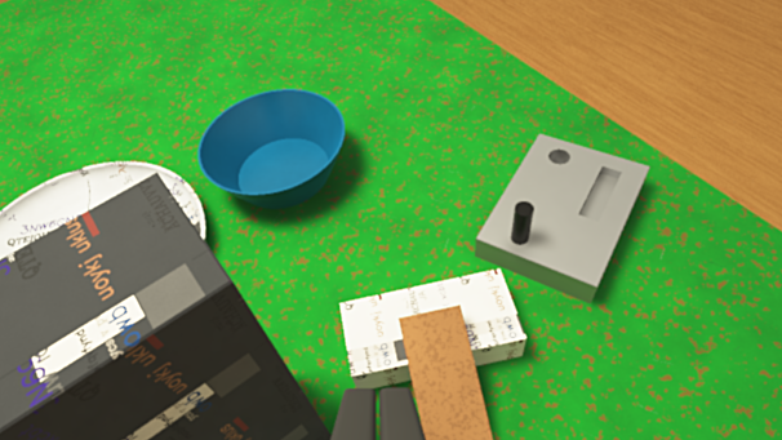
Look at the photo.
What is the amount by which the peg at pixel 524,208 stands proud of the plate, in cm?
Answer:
3.4
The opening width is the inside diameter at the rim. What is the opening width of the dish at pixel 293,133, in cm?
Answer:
12.6
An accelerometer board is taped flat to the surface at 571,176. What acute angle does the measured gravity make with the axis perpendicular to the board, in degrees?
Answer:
0
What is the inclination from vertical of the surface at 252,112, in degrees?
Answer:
25
